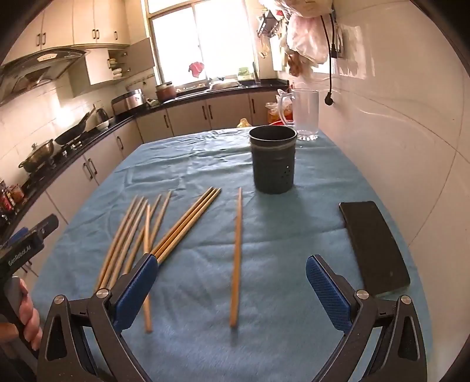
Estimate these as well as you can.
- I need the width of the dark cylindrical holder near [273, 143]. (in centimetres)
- 6.8 cm
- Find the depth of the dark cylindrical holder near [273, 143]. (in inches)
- 9.7 in
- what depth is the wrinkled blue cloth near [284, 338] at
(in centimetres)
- 13.5 cm
